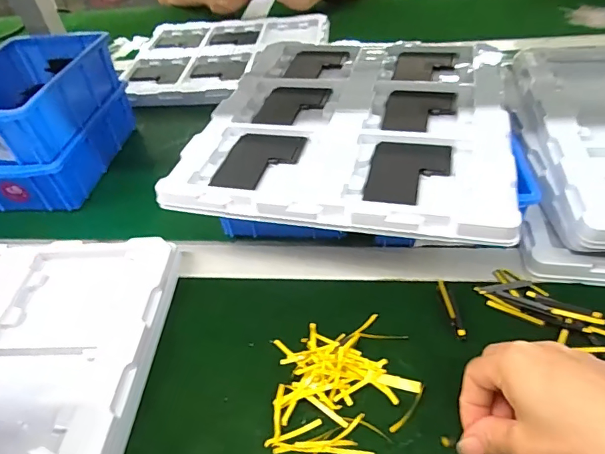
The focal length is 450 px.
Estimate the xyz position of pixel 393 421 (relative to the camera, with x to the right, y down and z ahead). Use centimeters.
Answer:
(5.9, 12.6, 29.0)

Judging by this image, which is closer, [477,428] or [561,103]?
[477,428]

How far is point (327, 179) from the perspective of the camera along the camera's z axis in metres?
0.36

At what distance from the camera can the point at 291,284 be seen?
386 mm

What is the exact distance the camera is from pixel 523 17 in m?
0.91

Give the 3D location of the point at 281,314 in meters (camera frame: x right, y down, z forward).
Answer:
(-0.017, 0.071, 0.361)

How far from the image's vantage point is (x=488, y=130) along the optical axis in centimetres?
39.5

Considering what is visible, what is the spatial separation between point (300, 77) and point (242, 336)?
31.3cm

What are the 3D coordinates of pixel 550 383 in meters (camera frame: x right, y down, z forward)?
(0.121, 0.076, 0.218)

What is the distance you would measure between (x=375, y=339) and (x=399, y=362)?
0.03m

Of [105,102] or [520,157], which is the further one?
[105,102]

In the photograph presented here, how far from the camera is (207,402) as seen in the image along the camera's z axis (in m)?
0.31

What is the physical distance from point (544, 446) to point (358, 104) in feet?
1.08

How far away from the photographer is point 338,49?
56.3cm

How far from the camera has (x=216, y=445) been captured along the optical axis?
28.9cm

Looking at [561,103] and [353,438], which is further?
[561,103]

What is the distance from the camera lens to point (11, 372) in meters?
0.33

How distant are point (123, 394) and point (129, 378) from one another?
12mm

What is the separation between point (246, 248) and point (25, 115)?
9.37 inches

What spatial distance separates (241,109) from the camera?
1.514 feet

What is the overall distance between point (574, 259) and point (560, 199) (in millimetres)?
52

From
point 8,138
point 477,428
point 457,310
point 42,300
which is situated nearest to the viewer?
point 477,428

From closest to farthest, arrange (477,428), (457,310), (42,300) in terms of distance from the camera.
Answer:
(477,428)
(457,310)
(42,300)
